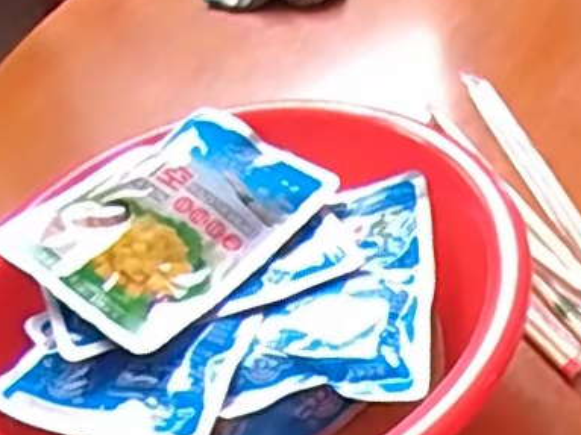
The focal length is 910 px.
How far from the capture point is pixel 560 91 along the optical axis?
548 millimetres

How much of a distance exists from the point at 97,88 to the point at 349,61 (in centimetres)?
19.5

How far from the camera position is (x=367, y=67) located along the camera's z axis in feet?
1.956

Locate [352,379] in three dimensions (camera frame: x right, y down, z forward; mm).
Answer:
(24, 61, 341)

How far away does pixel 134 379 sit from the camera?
0.356m

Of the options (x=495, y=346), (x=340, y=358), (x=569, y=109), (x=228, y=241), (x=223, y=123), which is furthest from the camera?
(x=569, y=109)

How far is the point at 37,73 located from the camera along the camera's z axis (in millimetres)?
689

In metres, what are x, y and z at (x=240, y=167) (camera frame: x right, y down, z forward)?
(-0.023, -0.023, 0.424)

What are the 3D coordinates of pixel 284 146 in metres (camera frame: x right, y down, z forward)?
(-0.002, -0.034, 0.437)

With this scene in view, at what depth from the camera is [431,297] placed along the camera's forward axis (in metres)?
0.367

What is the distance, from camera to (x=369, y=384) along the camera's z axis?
33.8 centimetres

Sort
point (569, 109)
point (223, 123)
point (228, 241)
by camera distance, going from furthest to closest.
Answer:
point (569, 109) → point (223, 123) → point (228, 241)

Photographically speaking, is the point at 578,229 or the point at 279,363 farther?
the point at 578,229

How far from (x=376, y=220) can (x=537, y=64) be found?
0.744 ft

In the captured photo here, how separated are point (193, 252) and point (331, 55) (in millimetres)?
266

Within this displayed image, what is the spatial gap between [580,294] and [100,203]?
0.216 m

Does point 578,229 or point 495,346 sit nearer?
point 495,346

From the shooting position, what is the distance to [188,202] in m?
0.406

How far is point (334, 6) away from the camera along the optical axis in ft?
2.242

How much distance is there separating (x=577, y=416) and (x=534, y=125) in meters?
0.211

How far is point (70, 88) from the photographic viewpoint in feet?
2.225

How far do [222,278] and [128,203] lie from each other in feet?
0.186

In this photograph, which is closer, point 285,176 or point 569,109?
point 285,176
